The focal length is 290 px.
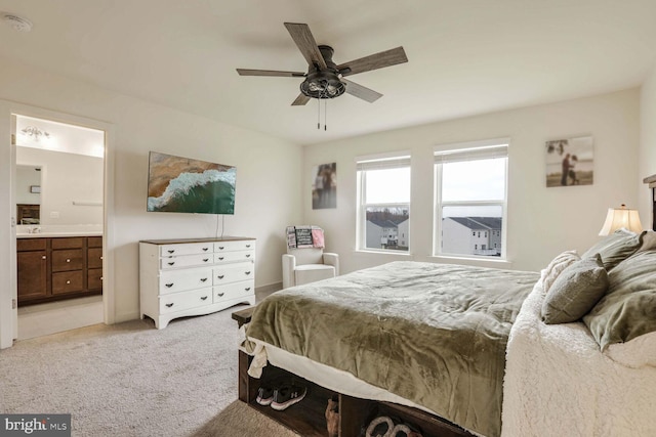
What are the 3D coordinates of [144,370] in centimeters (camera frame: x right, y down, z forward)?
(-139, 116, 223)

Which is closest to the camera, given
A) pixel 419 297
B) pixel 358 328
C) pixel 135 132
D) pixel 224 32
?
pixel 358 328

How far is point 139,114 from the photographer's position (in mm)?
3387

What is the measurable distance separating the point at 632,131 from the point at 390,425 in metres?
3.70

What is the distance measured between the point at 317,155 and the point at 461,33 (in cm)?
337

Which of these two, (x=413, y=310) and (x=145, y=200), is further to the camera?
(x=145, y=200)

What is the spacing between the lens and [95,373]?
2.19 m

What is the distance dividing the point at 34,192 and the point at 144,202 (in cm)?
239

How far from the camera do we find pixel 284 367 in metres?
1.72

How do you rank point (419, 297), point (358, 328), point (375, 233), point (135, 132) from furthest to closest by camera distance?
point (375, 233)
point (135, 132)
point (419, 297)
point (358, 328)

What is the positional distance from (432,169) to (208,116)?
10.3 ft

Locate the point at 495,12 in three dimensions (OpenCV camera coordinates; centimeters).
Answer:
(108, -132, 189)

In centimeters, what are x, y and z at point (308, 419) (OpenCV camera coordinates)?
(-12, 118, 172)

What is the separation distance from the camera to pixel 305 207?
5.43m

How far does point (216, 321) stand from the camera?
10.8 feet

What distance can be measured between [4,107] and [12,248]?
1249 millimetres

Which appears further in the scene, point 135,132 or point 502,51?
point 135,132

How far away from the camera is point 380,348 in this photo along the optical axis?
4.38 feet

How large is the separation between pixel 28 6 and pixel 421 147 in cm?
401

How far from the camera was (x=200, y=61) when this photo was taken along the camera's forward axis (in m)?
2.52

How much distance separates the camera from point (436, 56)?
7.90 feet

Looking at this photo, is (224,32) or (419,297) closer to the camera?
(419,297)

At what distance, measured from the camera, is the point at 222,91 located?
311 centimetres
